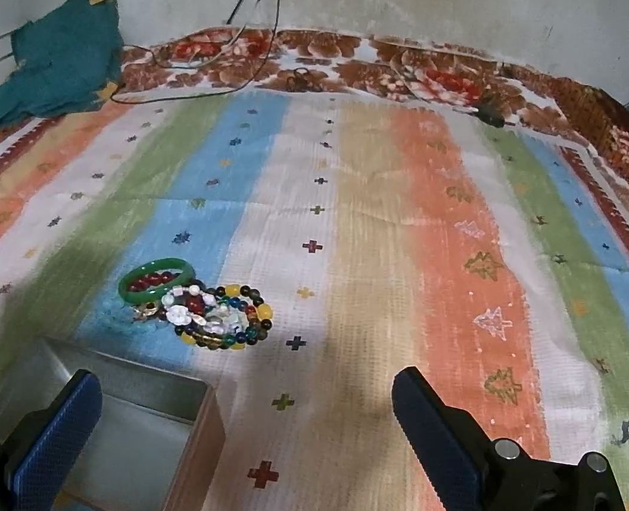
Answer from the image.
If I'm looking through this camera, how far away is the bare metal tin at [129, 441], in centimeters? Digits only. 21.6
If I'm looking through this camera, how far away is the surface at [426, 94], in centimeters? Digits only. 75.9
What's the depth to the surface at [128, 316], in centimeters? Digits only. 30.3
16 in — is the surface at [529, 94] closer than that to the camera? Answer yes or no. No
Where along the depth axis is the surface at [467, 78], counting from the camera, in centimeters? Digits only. 79.2
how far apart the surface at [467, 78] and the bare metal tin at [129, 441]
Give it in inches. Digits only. 38.4
